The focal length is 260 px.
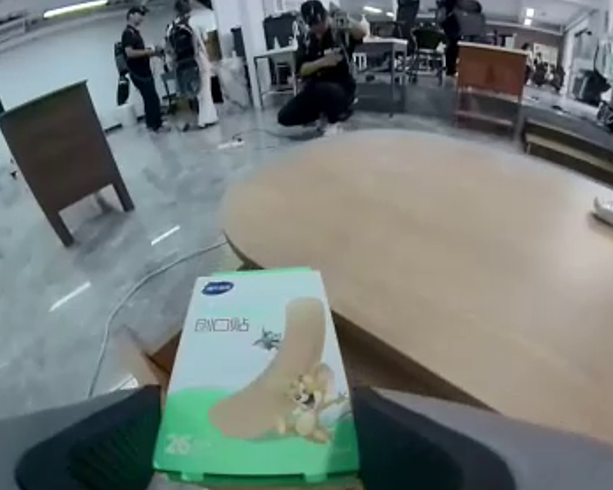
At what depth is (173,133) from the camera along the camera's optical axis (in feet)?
9.62

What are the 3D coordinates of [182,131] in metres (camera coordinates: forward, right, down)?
(2.975, -1.525, -1.477)

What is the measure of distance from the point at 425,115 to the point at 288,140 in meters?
1.69

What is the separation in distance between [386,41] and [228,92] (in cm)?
237.0

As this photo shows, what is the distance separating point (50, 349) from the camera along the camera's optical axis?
0.58m

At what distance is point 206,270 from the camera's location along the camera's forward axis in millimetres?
888

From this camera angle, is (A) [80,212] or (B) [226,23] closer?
(A) [80,212]

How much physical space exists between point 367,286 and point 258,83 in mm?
4056

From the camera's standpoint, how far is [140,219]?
121.9cm

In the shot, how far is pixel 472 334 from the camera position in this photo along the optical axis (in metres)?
0.17

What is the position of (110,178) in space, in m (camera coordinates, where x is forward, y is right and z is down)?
(1.149, -1.029, -0.373)

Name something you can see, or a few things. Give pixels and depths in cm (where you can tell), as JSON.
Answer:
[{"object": "dark wooden stand", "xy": [62, 161], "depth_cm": 91.9}, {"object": "green-and-white plaster box", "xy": [254, 378]}]

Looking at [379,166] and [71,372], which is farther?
[71,372]

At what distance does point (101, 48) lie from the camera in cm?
371.2

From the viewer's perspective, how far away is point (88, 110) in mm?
955

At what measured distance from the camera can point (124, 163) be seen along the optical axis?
2174mm

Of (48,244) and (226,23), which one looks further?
(226,23)

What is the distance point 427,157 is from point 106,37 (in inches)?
267.00
